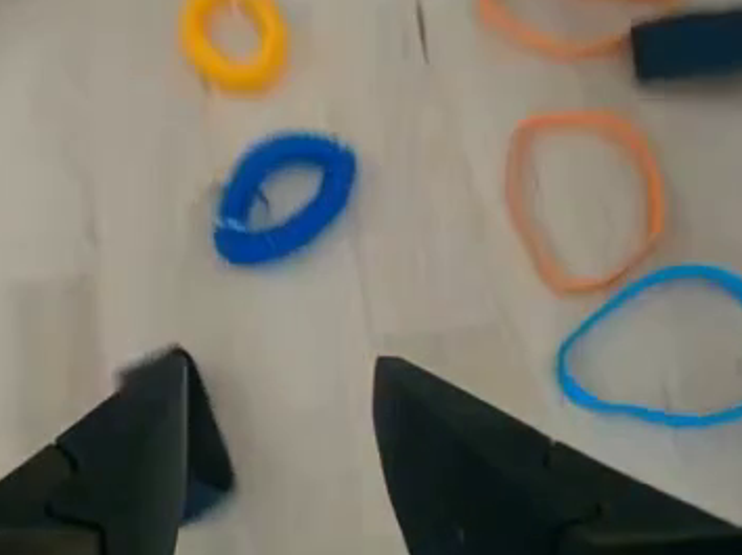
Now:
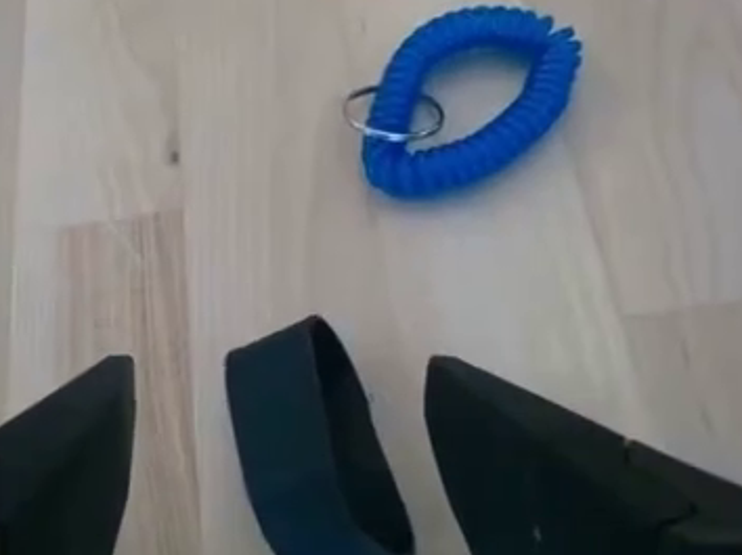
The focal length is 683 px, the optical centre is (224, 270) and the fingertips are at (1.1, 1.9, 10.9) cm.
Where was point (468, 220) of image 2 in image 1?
[283, 280]
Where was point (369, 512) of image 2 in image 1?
[207, 469]
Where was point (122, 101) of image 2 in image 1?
[57, 194]
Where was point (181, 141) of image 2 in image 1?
[96, 225]
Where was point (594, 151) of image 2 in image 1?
[365, 232]
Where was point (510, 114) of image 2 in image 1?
[310, 208]
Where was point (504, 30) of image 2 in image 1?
[308, 149]
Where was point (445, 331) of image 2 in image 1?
[264, 354]
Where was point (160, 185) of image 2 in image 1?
[83, 255]
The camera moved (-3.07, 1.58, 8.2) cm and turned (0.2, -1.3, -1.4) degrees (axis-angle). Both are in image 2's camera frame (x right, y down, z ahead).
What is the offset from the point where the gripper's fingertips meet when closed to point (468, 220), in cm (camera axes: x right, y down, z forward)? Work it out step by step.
Same point in image 1: (283, 280)
Lens distortion: small
Without the rotation = (283, 280) rotated by (-0.2, 1.3, 1.4) degrees = (298, 284)
Shift in x = 298 - 468 = -170 px
Pixels from centre = 298 - 224 = 74 px
Depth = (focal length × move right - pixels from centre × move ahead) / shift = (683 × (-3.07) - 74 × 8.2) / (-170) = (-2096.81 - 606.8) / (-170) = -2703.61 / (-170) = 15.9 cm
Right of the camera = (x - centre x) × depth / focal length = (468 - 224) × 15.9 / 683 = 5.7 cm
Down from the camera = (y - centre y) × depth / focal length = (220 - 270) × 15.9 / 683 = -1.2 cm
Offset = (right, down, depth) - fingertips = (5.7, -1.2, 15.9) - (1.1, 1.9, 10.9) = (4.6, -3.1, 5.0) cm
Between the fingers? no
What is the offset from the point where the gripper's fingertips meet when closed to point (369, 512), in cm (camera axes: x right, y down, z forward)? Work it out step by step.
Same point in image 1: (207, 469)
Lens distortion: small
Without the rotation = (207, 469) rotated by (-0.2, 1.3, 1.4) degrees = (218, 471)
Shift in x = 218 - 369 = -151 px
Pixels from centre = 218 - 224 = -6 px
Depth = (focal length × move right - pixels from centre × move ahead) / shift = (683 × (-3.07) - (-6) × 8.2) / (-151) = (-2096.81 - (-49.2)) / (-151) = -2047.61 / (-151) = 13.6 cm
Right of the camera = (x - centre x) × depth / focal length = (369 - 224) × 13.6 / 683 = 2.9 cm
Down from the camera = (y - centre y) × depth / focal length = (512 - 270) × 13.6 / 683 = 4.8 cm
Offset = (right, down, depth) - fingertips = (2.9, 4.8, 13.6) - (1.1, 1.9, 10.9) = (1.8, 2.9, 2.7) cm
Between the fingers? no
